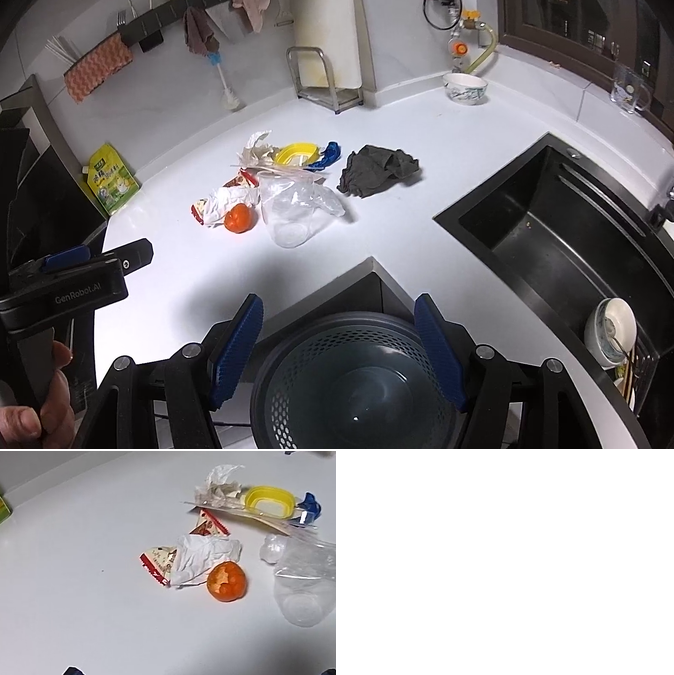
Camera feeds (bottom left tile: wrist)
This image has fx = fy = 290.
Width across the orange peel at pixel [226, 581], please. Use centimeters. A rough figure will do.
About 4 cm.
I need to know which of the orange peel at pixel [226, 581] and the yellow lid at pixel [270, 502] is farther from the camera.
The yellow lid sits farther back.
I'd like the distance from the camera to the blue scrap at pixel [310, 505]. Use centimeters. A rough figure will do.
Estimated at 39 cm.
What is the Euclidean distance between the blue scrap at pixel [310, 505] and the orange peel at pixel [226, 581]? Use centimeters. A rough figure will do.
Roughly 20 cm in a straight line.
